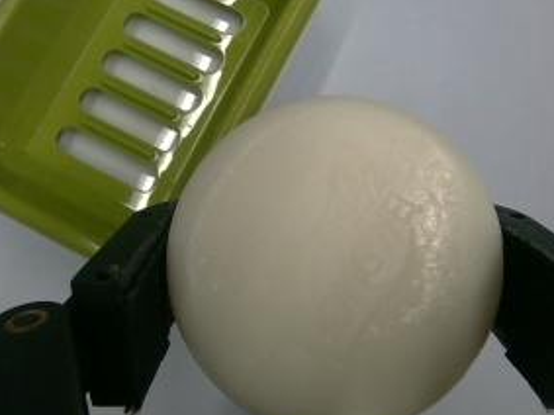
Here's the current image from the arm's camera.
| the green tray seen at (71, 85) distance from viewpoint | 16.9 centimeters |
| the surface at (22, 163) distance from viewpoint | 16.1 centimeters |
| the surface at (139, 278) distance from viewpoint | 7.2 centimeters |
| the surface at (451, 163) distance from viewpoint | 7.8 centimeters |
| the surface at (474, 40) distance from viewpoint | 17.6 centimeters |
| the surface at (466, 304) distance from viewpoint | 7.4 centimeters |
